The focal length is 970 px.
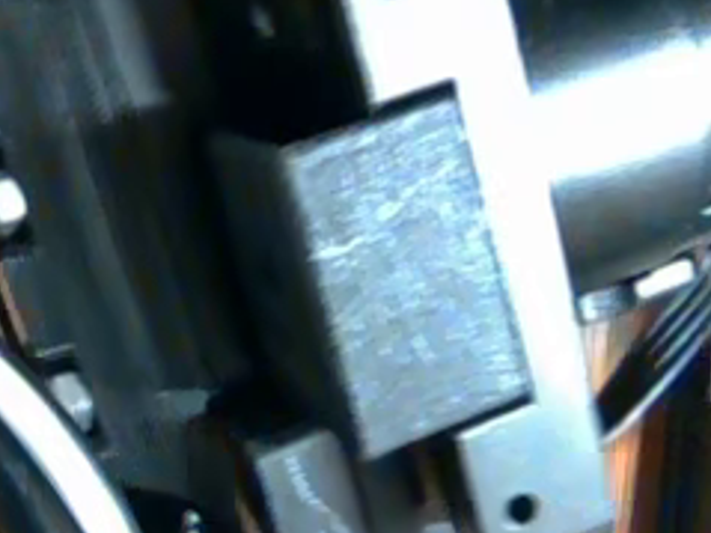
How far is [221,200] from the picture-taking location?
3.30 inches

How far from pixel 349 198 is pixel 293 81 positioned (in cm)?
1.1

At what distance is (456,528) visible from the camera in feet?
0.288

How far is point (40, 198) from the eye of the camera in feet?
0.262

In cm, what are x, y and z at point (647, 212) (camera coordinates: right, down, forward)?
(3.2, -0.6, 11.8)

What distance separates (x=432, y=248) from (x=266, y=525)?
0.033 meters

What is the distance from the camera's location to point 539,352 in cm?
8.2

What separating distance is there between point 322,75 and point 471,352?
0.081 feet

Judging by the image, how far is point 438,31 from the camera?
0.074m

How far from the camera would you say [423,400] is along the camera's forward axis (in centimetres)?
7.9

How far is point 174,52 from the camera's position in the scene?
80mm

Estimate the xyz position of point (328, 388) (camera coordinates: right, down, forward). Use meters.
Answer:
(-0.003, 0.010, 0.080)

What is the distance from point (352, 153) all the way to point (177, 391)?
0.030 meters

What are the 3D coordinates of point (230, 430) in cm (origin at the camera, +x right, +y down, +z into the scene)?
(-1.2, 1.5, 8.9)

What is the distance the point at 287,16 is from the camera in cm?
7.6

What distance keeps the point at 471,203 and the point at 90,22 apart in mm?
34

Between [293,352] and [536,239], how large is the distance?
22 mm

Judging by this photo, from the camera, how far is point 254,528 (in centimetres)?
9.2
